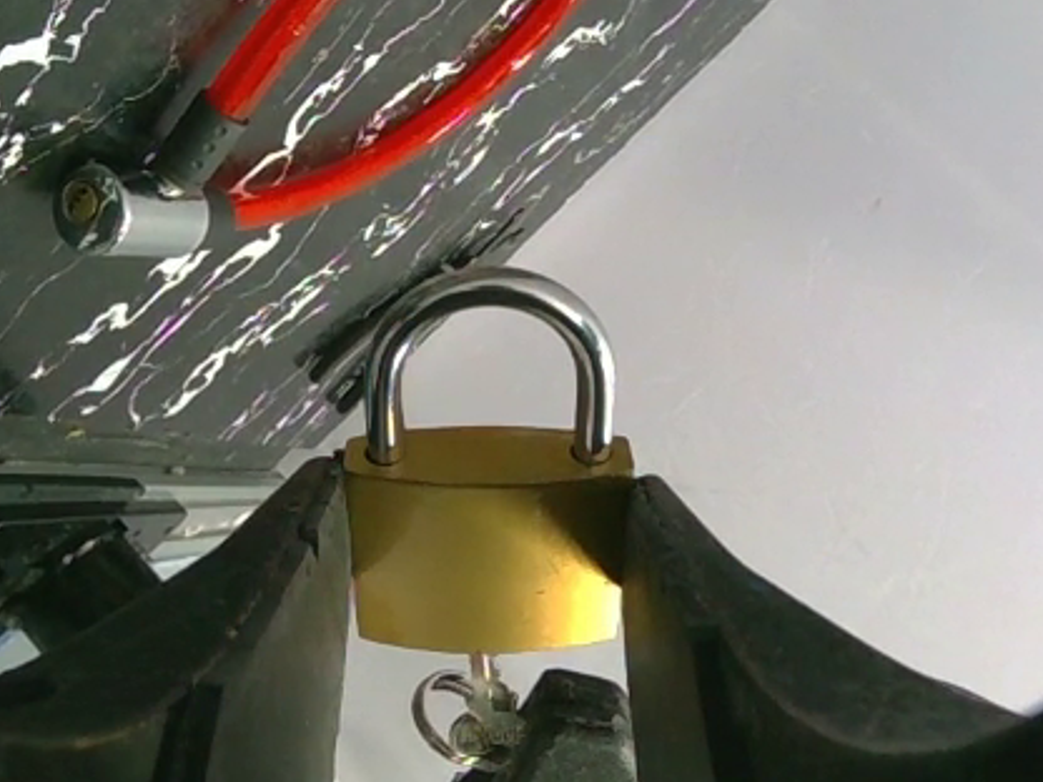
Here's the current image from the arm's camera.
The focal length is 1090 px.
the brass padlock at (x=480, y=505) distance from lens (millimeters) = 136
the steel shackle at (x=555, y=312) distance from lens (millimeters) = 134
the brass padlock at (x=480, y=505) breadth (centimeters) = 3.7
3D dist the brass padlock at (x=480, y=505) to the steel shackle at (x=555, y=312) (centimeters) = 2.6
